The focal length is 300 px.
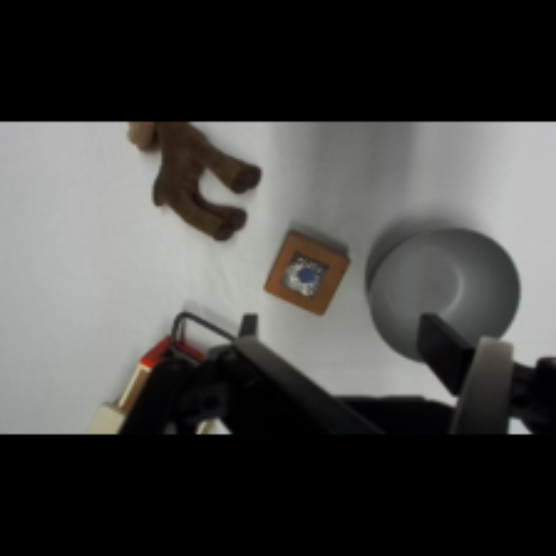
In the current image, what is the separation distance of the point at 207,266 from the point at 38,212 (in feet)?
0.867

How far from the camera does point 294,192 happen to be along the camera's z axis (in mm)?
412

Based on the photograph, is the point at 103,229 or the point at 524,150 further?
the point at 103,229

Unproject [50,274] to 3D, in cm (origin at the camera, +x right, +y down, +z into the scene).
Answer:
(-35.5, -1.2, 46.7)

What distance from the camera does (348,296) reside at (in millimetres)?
437

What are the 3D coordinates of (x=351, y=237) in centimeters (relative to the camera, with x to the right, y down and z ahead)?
(10.1, -6.3, 41.9)

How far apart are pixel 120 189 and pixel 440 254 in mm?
459

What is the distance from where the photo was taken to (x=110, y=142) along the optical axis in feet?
1.367

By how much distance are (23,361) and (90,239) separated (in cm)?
25.4

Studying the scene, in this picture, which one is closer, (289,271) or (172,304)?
(289,271)

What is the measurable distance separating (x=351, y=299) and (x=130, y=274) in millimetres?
334

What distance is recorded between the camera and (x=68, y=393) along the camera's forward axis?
51.3cm

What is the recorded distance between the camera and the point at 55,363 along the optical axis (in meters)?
0.502

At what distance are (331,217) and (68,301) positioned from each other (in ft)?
1.404

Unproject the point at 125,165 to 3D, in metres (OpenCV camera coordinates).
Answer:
(-0.216, -0.165, 0.422)

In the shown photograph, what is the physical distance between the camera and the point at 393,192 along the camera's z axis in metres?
0.402

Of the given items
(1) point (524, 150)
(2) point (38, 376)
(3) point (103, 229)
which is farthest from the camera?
(2) point (38, 376)

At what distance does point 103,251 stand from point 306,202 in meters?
0.312

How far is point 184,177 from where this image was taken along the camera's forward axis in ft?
1.238

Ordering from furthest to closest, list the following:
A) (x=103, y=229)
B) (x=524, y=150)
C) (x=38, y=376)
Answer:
(x=38, y=376) → (x=103, y=229) → (x=524, y=150)

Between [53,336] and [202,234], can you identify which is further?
[53,336]

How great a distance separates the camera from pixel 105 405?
1.321 feet

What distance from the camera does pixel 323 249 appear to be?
38.9 centimetres
